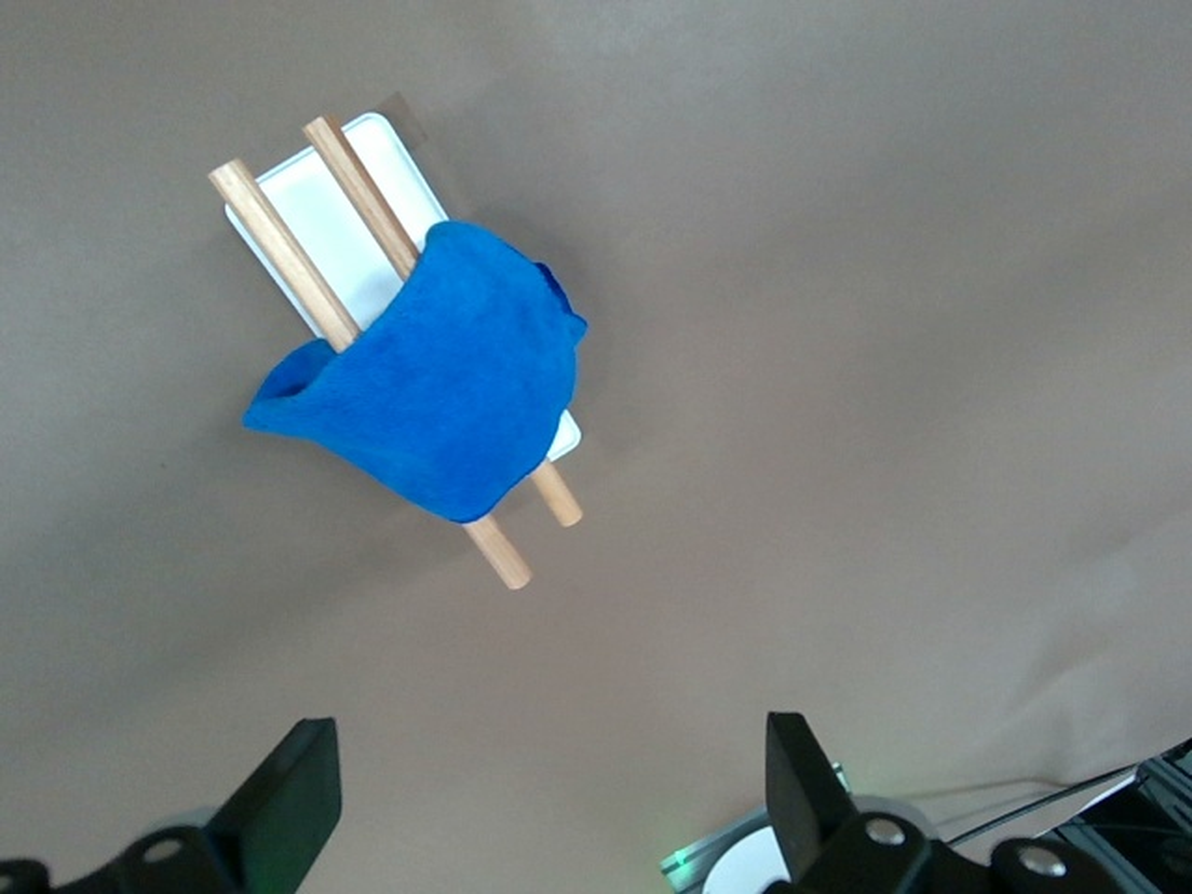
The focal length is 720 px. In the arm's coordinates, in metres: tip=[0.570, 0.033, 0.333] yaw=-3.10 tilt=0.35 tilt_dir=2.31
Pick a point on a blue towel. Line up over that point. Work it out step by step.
Blue towel: pixel (444, 401)
Where the gripper would land: (482, 441)
Gap right in the picture ≈ -0.017 m
Gap up in the picture ≈ 0.023 m
Picture right, in the arm's axes = (cos(yaw), sin(yaw)) = (cos(-3.10), sin(-3.10)) = (-0.999, -0.042)
Picture up, in the arm's axes = (-sin(yaw), cos(yaw)) = (0.042, -0.999)
Move = gap right * picture right + gap up * picture up = -0.017 * (-0.999, -0.042) + 0.023 * (0.042, -0.999) = (0.018, -0.022) m
Goal = tip + move = (0.570, 0.033) + (0.018, -0.022) = (0.588, 0.011) m
Length of the move = sqrt(0.018^2 + (-0.022)^2) = 0.028 m
Lined up already (within 0.02 m)? 0.028 >= 0.02, so no
